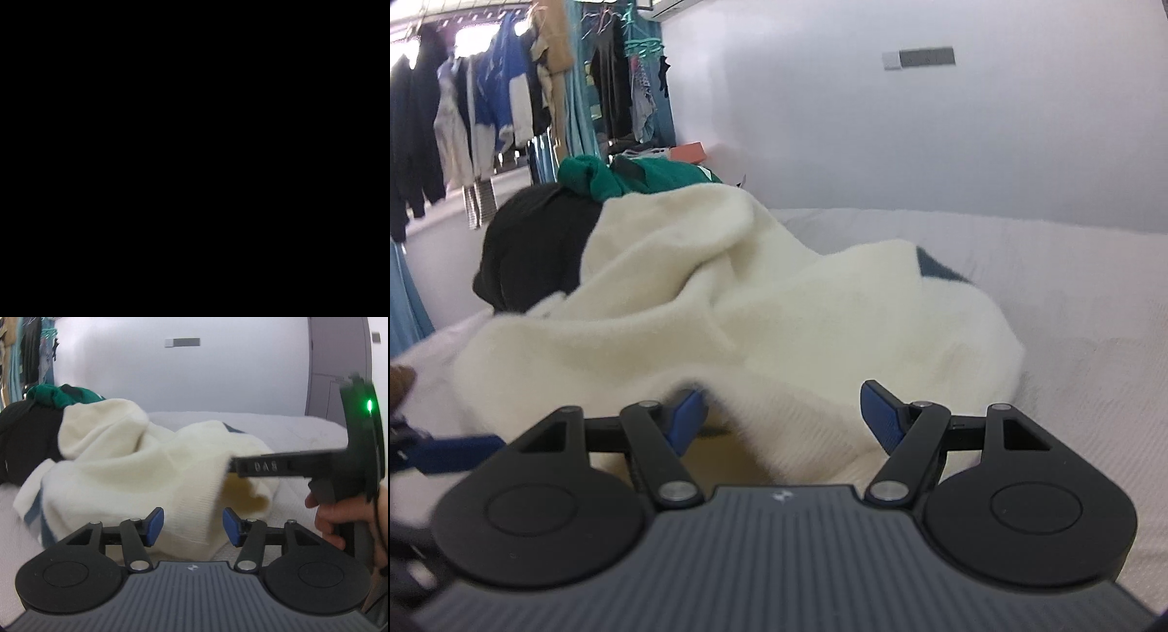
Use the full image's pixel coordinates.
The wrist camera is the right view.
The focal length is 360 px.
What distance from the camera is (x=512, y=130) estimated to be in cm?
114.1

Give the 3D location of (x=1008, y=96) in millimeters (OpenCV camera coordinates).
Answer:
(937, -889, 1131)

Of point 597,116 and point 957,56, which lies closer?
point 957,56

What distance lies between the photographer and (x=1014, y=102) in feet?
3.709

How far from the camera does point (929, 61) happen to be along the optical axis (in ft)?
4.122

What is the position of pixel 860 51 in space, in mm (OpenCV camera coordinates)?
(346, -1228, 1405)

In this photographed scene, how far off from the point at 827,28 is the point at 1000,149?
1.032 metres

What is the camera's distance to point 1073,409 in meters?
0.196

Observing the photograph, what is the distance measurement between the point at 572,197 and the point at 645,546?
24.98 inches

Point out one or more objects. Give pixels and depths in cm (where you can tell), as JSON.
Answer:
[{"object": "black garment", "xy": [531, 243], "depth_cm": 47.5}, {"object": "bed", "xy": [1071, 340], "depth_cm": 26.4}, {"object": "rack", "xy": [474, 7]}]

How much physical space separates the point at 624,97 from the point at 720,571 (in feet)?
7.090

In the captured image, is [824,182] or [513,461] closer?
[513,461]

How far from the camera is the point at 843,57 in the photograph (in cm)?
146.5

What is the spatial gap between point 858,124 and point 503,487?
6.008 feet

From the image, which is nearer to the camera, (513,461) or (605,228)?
(513,461)

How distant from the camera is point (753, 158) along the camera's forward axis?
6.554ft

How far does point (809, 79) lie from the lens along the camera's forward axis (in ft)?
5.282

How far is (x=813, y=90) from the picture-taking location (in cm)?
163.0
